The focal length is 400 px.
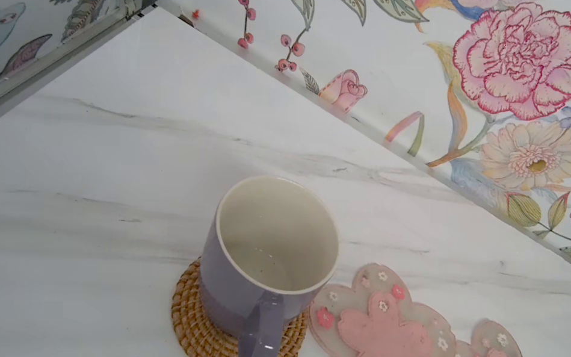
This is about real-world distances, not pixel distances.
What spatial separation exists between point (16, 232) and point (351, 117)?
402mm

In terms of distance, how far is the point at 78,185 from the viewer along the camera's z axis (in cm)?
34.9

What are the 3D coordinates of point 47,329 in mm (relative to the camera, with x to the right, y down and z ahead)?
(-150, 92, 277)

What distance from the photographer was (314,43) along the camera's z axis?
542mm

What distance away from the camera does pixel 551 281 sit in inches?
19.18

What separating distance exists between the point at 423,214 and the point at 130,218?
0.318 m

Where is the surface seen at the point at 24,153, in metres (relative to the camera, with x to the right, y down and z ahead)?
(-0.196, -0.015, 0.350)

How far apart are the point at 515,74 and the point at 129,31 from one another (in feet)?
1.455

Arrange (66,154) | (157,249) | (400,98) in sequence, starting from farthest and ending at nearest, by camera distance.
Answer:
(400,98), (66,154), (157,249)

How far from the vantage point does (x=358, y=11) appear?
19.76 inches

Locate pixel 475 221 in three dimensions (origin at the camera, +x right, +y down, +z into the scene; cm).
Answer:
(25.3, 5.3, 50.6)

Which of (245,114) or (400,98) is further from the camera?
(400,98)

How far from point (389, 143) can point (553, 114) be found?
0.215 meters

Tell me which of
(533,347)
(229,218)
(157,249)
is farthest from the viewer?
(533,347)

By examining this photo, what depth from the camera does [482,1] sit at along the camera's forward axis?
447 millimetres

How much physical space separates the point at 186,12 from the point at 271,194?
359 mm

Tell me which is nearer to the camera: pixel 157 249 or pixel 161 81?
pixel 157 249

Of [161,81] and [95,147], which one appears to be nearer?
[95,147]

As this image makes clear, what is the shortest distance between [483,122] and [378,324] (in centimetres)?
31.1

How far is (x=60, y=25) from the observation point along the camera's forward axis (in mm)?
496

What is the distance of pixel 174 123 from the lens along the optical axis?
42.5 cm

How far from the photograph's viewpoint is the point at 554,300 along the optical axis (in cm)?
46.7

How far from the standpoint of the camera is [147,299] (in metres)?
0.309
